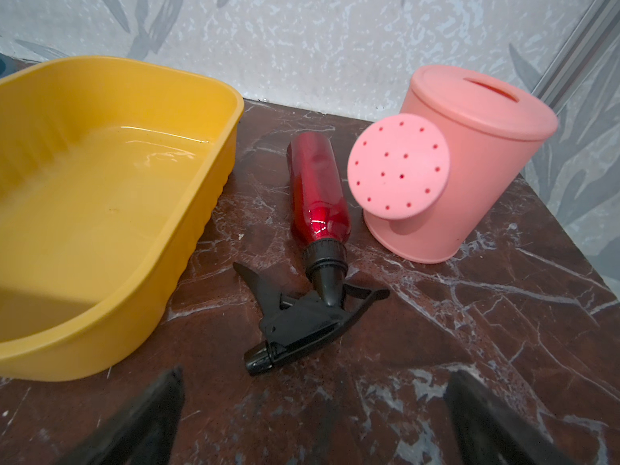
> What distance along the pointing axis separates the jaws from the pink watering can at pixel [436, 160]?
4.5 cm.
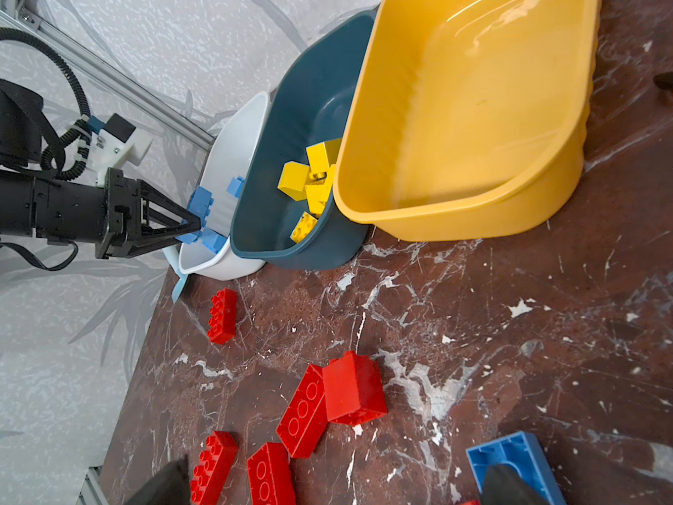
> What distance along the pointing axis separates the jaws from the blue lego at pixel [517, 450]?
5.5 cm.
